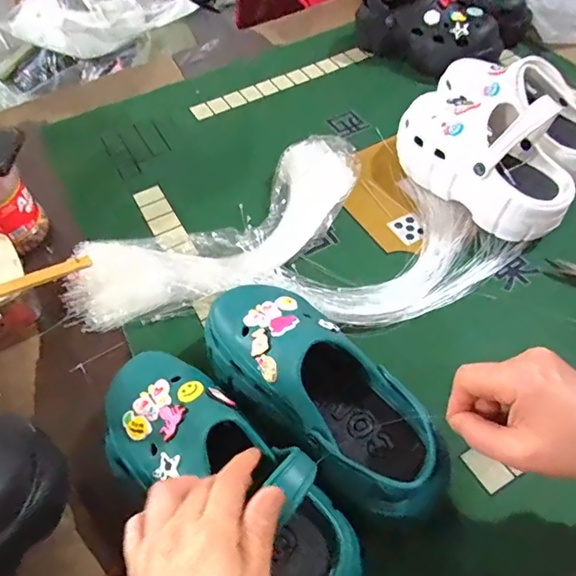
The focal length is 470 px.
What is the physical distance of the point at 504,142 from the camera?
1.743ft

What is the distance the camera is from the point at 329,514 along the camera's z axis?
349 mm

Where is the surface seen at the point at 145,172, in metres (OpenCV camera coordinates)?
(-0.216, -0.175, 0.712)

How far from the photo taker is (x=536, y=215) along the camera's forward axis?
53.4cm

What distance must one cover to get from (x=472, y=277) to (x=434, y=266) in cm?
4.5

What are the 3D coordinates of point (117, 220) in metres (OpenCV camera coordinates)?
(-0.237, -0.093, 0.654)

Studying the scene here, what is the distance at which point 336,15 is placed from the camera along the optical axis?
33.31 inches

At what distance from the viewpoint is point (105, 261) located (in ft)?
1.826

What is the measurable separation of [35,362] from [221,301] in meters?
0.234

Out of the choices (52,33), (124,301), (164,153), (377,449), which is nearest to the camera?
(377,449)

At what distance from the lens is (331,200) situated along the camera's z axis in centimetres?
61.7

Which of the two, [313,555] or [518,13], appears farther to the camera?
[518,13]

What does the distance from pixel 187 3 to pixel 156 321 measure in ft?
2.649

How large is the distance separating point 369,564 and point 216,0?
8.878 ft

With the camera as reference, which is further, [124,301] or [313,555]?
[124,301]

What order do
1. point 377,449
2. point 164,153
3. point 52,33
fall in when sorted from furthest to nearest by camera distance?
point 52,33 > point 164,153 > point 377,449

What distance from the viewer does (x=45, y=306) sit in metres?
0.569

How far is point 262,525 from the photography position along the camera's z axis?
0.277 m

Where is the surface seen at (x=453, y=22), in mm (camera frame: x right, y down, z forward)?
(264, -422, 750)

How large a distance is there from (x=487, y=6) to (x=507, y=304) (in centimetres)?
57.2

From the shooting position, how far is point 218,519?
10.84 inches

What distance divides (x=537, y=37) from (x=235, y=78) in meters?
0.537

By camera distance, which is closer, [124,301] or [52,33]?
[124,301]
